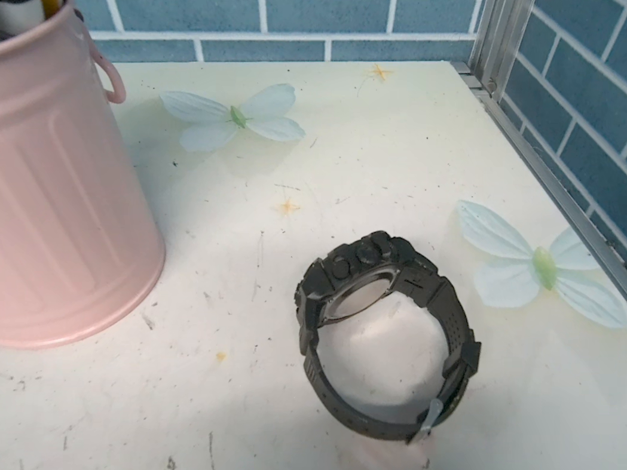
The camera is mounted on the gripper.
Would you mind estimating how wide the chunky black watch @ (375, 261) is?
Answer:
0.077 m.
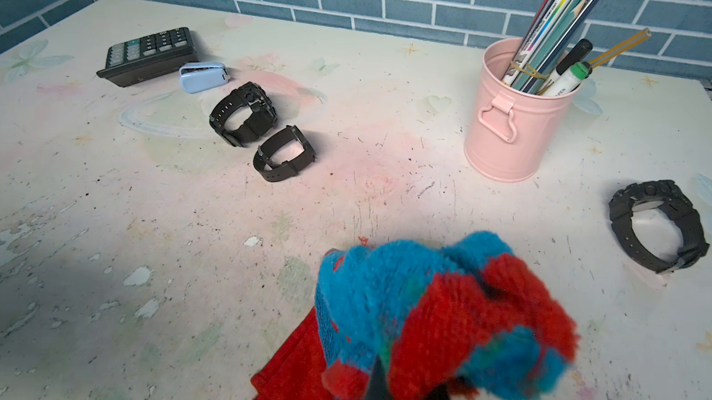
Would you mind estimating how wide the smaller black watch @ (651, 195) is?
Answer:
0.083 m.
